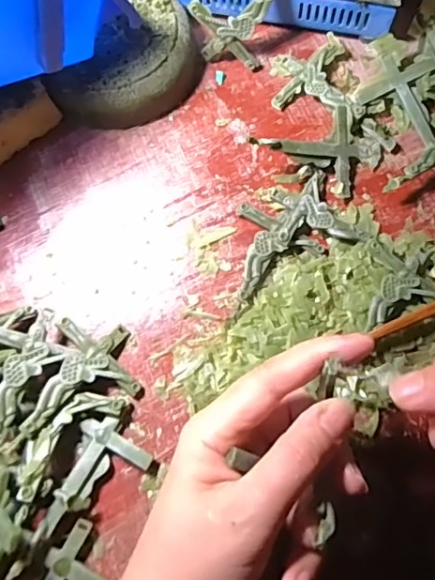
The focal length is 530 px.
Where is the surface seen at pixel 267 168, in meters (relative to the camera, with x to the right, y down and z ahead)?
(0.033, -0.080, 0.335)

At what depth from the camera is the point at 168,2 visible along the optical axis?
12.89 inches

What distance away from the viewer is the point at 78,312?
323 mm

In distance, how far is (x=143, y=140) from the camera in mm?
342

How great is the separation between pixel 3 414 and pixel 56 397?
0.083 feet

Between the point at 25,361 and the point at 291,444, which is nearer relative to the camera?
the point at 291,444

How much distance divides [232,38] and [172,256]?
0.150m

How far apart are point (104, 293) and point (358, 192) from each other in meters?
0.170

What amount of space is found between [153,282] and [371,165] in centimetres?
15.7

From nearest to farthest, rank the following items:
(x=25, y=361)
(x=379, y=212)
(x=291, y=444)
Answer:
(x=291, y=444) → (x=25, y=361) → (x=379, y=212)

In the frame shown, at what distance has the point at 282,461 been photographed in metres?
0.225

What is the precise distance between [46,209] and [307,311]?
17.5 centimetres

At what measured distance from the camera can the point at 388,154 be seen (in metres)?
0.330

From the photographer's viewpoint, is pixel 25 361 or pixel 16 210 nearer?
pixel 25 361

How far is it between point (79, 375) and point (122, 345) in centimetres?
3.0

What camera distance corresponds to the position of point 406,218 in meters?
0.322

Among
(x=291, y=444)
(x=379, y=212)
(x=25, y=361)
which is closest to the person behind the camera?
(x=291, y=444)

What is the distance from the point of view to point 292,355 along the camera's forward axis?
237mm

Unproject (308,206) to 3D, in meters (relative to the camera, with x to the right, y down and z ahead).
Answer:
(0.056, -0.052, 0.315)

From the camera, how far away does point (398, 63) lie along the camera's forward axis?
1.051 ft

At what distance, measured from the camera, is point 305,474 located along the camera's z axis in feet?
0.729

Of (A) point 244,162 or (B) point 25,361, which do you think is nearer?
(B) point 25,361

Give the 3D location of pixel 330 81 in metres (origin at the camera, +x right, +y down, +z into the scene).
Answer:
(0.078, -0.145, 0.341)
